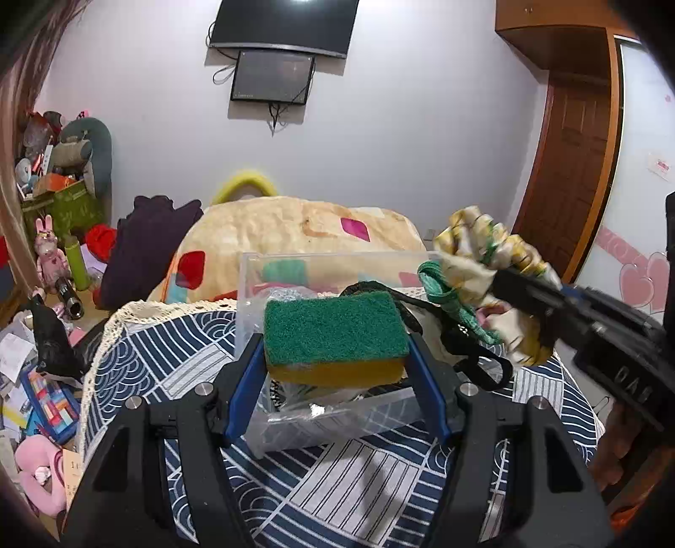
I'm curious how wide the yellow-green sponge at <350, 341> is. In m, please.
0.041 m or so.
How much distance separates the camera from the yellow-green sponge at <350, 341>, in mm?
Maybe 104 mm.
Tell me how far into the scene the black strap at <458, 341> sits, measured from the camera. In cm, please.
16.8 cm.
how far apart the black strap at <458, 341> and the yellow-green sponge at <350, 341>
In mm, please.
They're about 106 mm apart.
